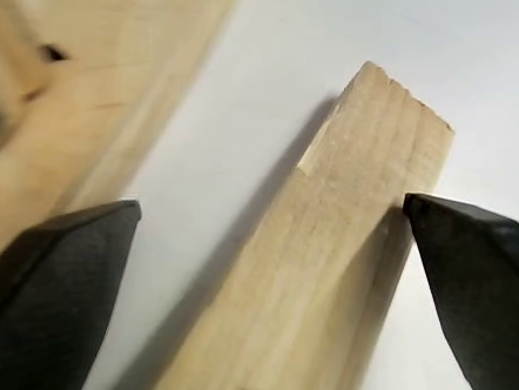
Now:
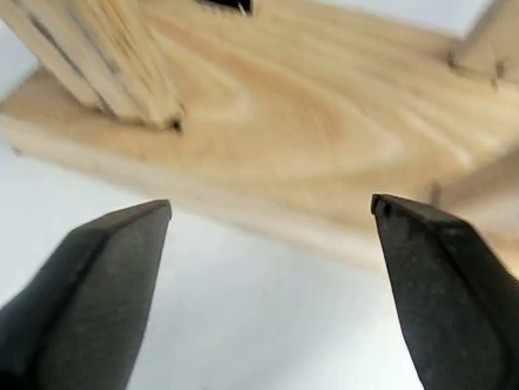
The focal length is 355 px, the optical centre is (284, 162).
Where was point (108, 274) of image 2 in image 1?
on the gripper
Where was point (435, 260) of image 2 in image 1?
on the gripper
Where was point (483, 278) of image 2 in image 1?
on the gripper
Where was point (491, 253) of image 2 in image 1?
on the gripper
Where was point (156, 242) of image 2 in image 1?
on the gripper
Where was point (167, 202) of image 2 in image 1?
on the gripper
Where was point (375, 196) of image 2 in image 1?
on the gripper
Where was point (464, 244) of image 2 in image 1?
on the gripper
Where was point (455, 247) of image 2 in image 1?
on the gripper
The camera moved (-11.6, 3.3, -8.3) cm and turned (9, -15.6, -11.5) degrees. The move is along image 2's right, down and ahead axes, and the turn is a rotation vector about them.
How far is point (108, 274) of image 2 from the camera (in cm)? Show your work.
In image 1: it moves with the camera, so can't triangulate
Estimated depth ≈ 6.9 cm
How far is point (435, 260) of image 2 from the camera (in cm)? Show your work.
In image 1: it moves with the camera, so can't triangulate
Estimated depth ≈ 6.9 cm
